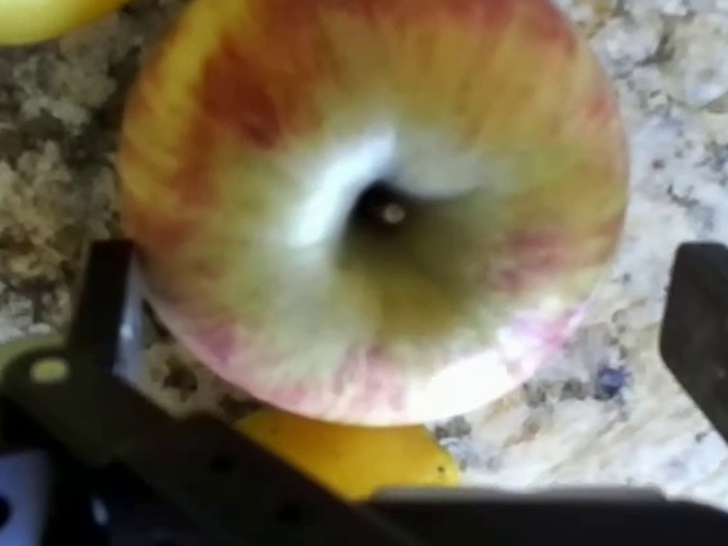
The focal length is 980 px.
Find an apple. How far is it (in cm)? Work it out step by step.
Pixel: (375, 140)
Endpoints: (154, 53), (586, 296)
Span in pixels = √((586 - 154)² + (296 - 53)²) = 496 px
Actual span ≈ 7.4 cm
Depth = focal length · actual span / span in pixels = 980 · 7.4 / 496 = 14.6 cm
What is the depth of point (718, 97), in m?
0.204
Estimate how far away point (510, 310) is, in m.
0.142
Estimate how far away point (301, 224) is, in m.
0.139
